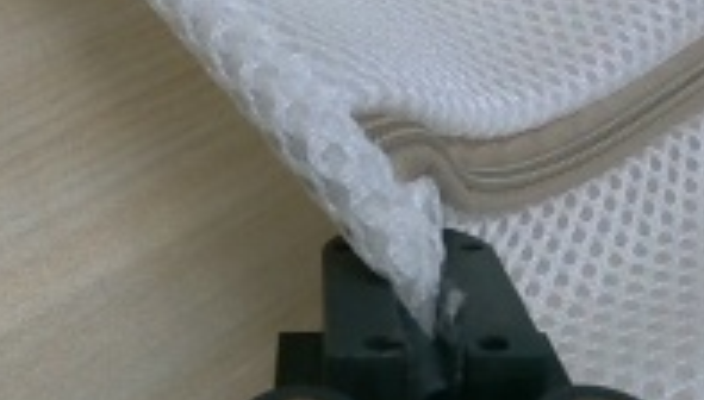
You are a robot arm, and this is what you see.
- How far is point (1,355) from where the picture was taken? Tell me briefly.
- Roughly 11.0 cm from the viewpoint.
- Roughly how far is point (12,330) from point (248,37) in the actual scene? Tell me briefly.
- About 5.6 cm apart.
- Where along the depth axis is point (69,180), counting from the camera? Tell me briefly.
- Roughly 12.4 cm from the viewpoint.
